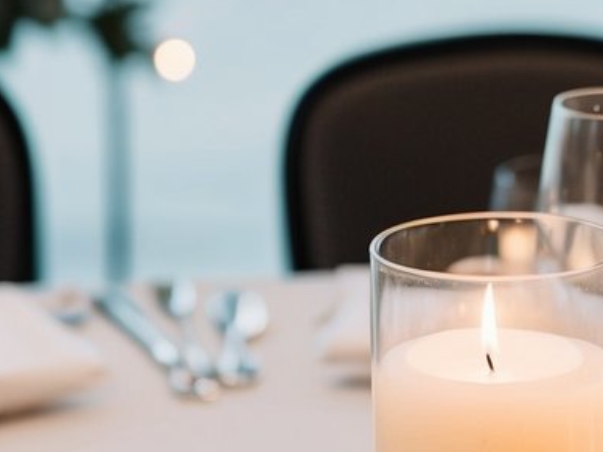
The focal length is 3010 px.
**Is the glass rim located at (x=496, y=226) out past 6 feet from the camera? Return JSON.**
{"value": false}

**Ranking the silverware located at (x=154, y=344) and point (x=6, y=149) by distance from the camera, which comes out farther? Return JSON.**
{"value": "point (x=6, y=149)"}

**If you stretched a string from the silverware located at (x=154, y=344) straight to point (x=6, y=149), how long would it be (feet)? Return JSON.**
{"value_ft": 1.6}

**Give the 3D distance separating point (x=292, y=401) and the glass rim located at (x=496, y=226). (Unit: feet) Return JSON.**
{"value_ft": 1.6}

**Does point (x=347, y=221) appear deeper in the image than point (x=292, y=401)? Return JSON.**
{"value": true}

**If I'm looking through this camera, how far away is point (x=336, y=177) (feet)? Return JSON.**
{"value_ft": 7.3}

